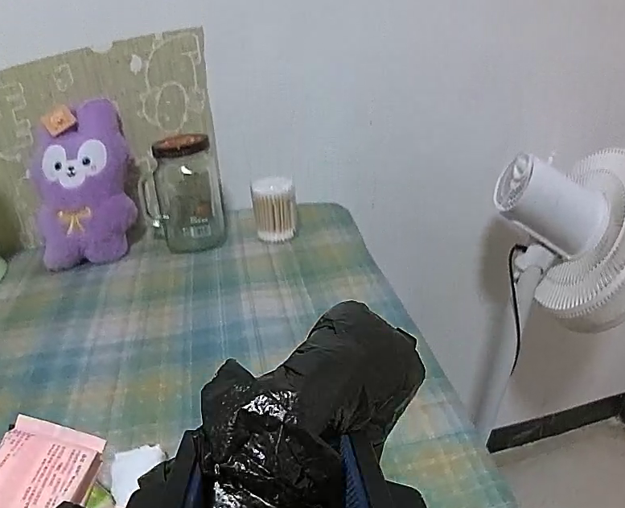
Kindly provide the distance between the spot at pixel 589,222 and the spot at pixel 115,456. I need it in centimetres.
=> approx 63.9cm
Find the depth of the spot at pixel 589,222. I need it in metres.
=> The spot at pixel 589,222 sits about 0.615m away.
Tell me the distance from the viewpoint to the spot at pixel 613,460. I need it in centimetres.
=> 107.6cm from the camera.
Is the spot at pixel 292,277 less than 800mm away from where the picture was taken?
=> yes
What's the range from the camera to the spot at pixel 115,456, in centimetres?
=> That's 32.1cm.
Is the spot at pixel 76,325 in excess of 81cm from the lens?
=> no
